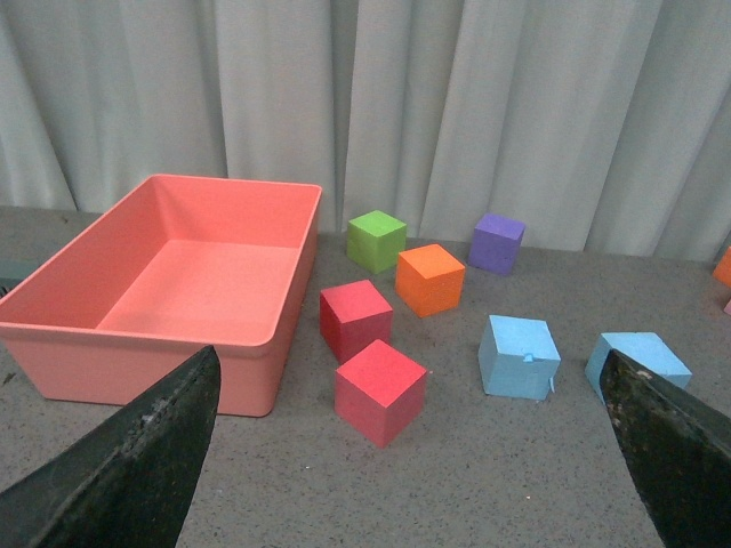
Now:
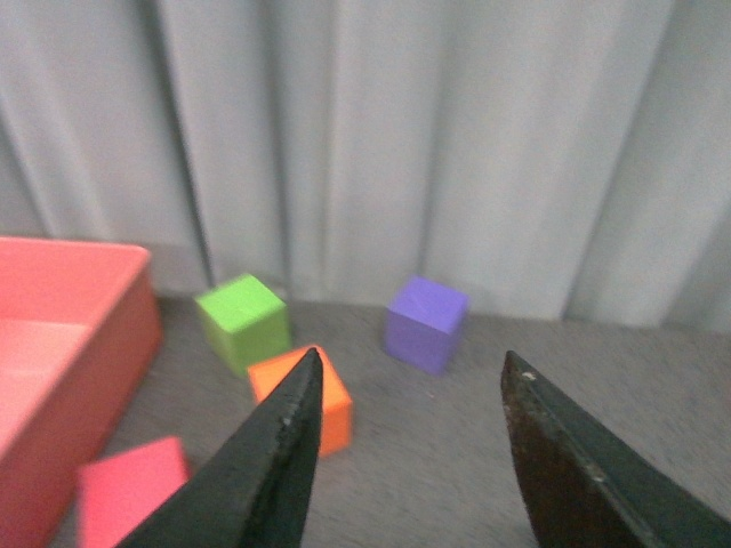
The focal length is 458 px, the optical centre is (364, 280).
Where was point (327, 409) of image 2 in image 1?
[453, 271]
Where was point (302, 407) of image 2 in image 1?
on the gripper
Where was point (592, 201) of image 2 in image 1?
[605, 162]
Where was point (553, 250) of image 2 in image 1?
[579, 197]
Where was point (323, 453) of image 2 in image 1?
[442, 308]
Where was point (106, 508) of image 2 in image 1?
[347, 304]
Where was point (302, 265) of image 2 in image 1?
[403, 211]
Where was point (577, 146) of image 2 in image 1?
[596, 124]
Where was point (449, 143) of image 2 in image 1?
[514, 123]
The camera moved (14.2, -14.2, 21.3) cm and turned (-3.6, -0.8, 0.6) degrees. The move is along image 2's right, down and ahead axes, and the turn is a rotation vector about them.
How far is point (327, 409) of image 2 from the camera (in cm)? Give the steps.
In image 1: (453, 271)
Lens distortion: small
Without the rotation = (453, 271) rotated by (3.6, 0.8, -0.6) degrees = (460, 241)
Disparity in y = 241 - 409 = -168 px
Pixels from centre = 241 - 280 = -39 px
Depth = (focal length × move down - pixels from centre × move ahead) / disparity = (458 × (-14.2) - (-39) × 21.3) / (-168) = (-6503.6 - (-830.7)) / (-168) = -5672.9 / (-168) = 33.8 cm
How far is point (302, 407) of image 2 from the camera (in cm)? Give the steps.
In image 1: it moves with the camera, so can't triangulate
Depth by eye ≈ 8.0 cm
